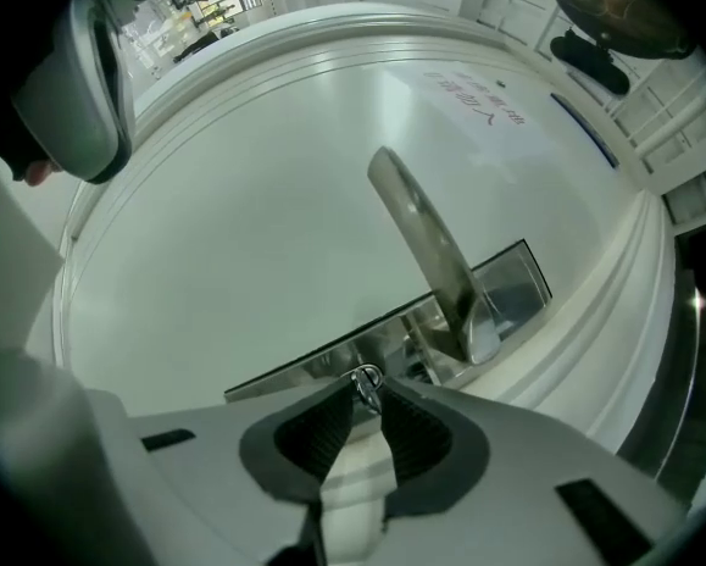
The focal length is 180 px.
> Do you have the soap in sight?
No.
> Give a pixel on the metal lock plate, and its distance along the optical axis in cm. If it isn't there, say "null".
(344, 353), 12.8 cm
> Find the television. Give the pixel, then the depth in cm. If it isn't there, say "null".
null
